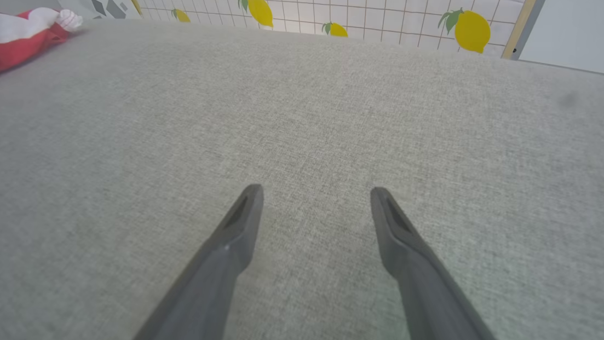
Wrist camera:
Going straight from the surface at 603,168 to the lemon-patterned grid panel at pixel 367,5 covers 68.3 centimetres.
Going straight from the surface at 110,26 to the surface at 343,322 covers 44.1 centimetres.
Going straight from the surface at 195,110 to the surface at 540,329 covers 20.1 centimetres.
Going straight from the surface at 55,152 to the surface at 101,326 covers 12.6 centimetres.
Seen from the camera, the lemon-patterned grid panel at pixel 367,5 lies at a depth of 66.8 centimetres.
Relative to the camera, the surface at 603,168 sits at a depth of 12.5 centimetres.
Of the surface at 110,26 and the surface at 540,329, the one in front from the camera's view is the surface at 540,329.
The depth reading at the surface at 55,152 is 16.6 centimetres.
